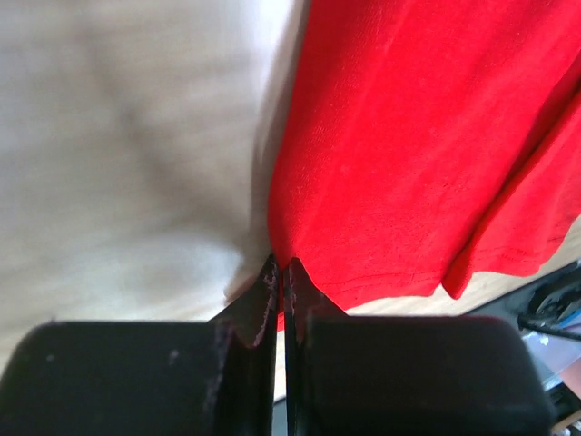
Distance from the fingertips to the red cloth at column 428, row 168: eight centimetres.
